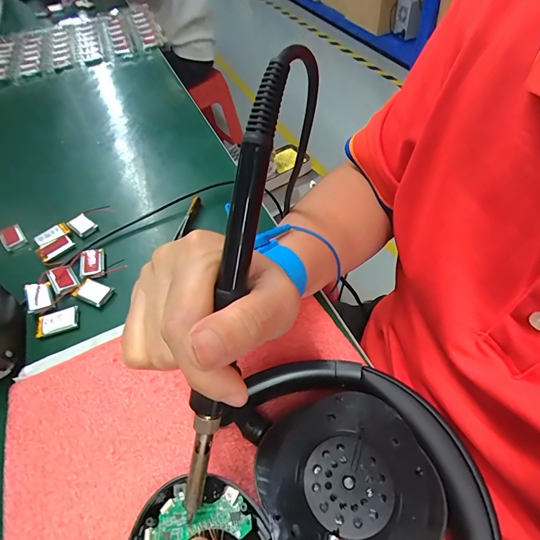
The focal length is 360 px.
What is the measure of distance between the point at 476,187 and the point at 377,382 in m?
0.130

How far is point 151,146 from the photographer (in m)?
0.457

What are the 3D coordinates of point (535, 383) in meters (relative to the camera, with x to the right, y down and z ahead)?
(0.148, 0.063, 0.199)

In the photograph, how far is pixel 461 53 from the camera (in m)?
0.205

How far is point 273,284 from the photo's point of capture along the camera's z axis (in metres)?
0.159

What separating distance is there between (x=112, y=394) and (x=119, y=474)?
0.051 m

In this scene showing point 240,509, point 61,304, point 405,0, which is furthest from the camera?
point 405,0

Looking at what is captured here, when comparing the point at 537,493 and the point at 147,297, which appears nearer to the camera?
the point at 147,297

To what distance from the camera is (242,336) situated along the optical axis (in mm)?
133

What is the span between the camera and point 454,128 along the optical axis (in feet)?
0.712

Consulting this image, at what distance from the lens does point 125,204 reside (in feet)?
1.250

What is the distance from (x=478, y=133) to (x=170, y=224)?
28.8cm

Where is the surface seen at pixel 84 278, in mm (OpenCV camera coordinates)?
(-163, 8, 315)

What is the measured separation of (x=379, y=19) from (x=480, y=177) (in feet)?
7.559

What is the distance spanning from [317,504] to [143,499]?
105mm

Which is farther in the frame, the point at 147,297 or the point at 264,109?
the point at 147,297

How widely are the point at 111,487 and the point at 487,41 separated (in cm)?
32.7

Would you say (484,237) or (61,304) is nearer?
(484,237)

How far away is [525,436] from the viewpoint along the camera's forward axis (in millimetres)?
212

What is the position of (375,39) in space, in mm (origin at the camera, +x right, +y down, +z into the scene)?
(631, -1375, 2133)

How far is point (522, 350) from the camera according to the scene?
0.201m

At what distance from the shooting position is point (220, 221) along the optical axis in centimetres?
41.2

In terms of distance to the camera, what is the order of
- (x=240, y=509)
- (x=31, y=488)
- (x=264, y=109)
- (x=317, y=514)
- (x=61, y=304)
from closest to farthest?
(x=264, y=109)
(x=317, y=514)
(x=240, y=509)
(x=31, y=488)
(x=61, y=304)
